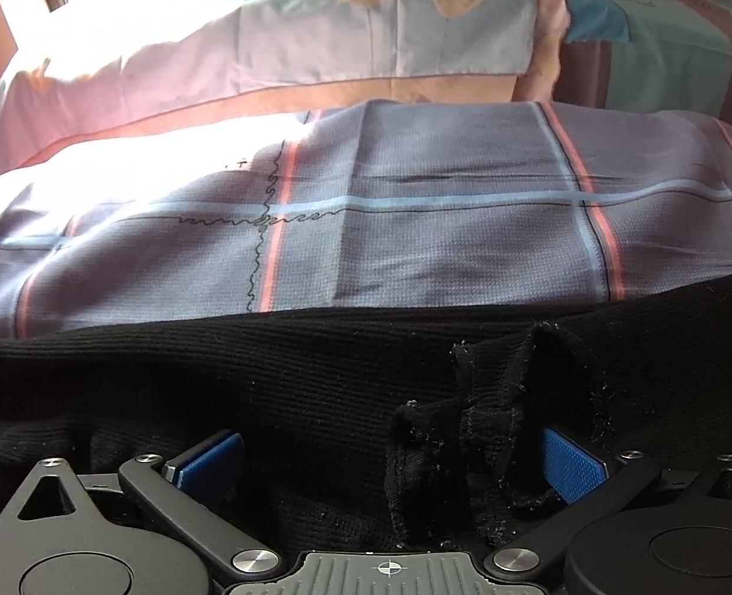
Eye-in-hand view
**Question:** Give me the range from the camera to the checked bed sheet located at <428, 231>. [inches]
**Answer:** Roughly 8.0 inches

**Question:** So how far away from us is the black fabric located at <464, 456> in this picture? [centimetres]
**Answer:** Roughly 12.6 centimetres

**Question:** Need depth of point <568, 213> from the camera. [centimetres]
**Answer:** Roughly 19.8 centimetres

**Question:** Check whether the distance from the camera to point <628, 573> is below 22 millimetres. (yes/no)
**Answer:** No

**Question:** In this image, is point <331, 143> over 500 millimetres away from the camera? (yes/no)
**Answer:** No

